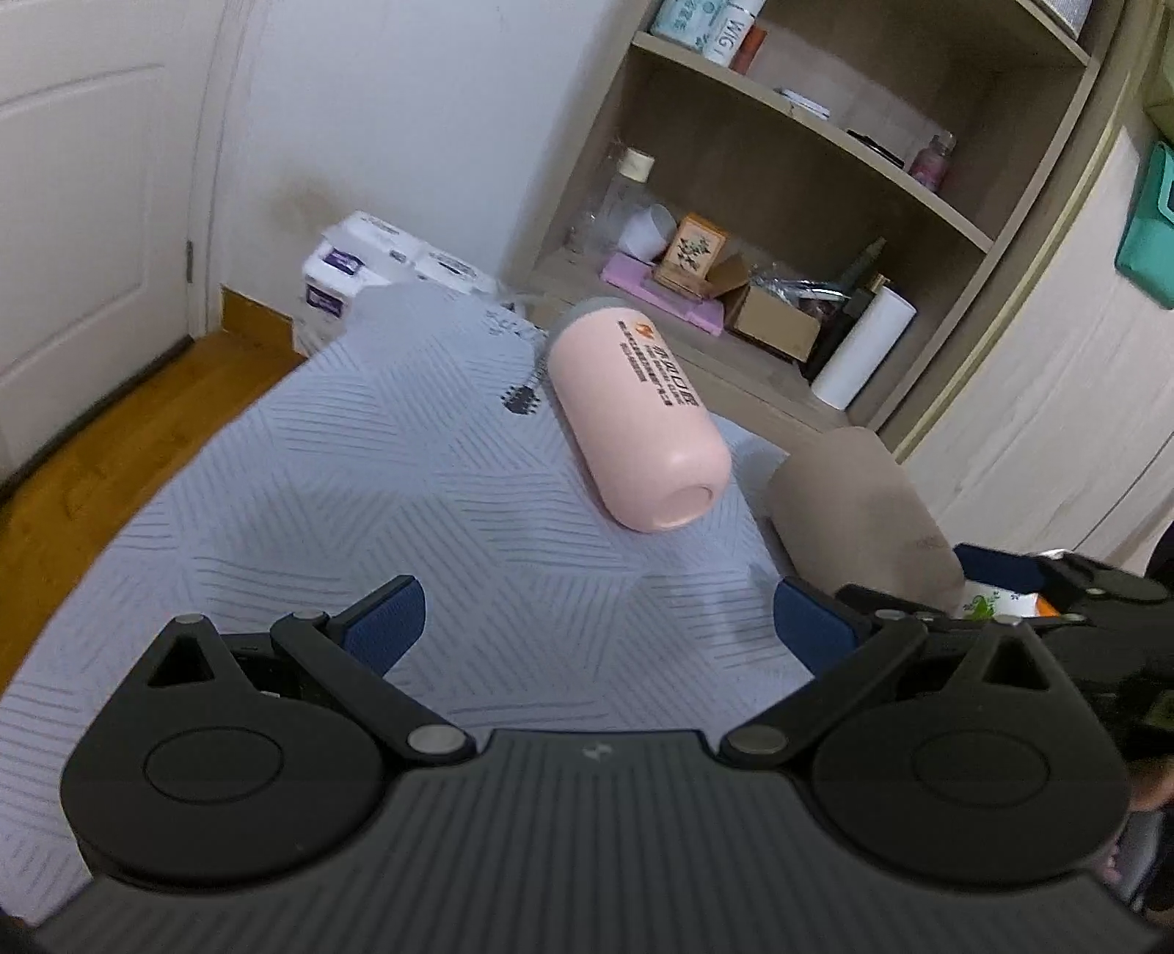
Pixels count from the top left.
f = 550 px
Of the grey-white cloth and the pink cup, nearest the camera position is the grey-white cloth.
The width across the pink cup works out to 2.3in.
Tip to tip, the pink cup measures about 4.7in.
